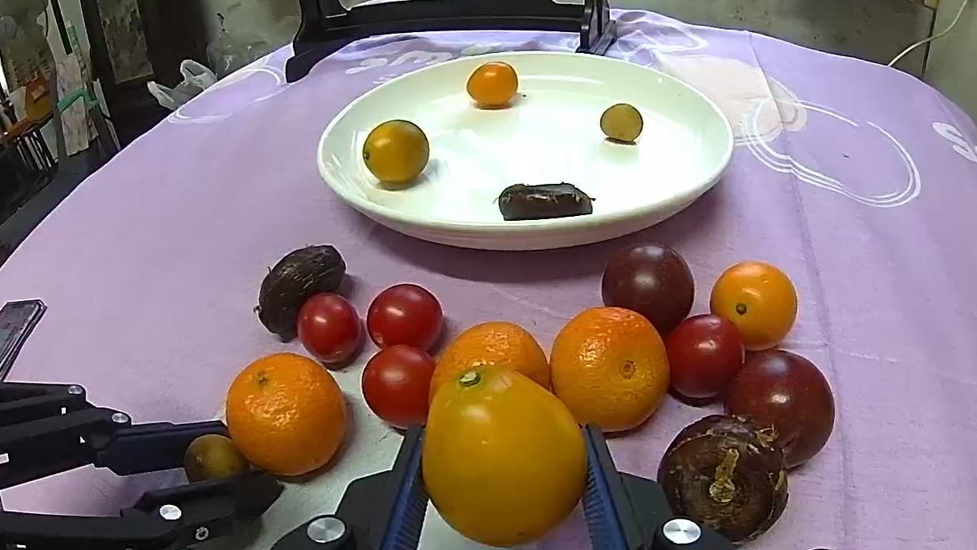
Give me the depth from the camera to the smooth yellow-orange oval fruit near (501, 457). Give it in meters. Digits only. 0.095
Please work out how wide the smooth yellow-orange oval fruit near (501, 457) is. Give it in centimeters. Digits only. 3.6
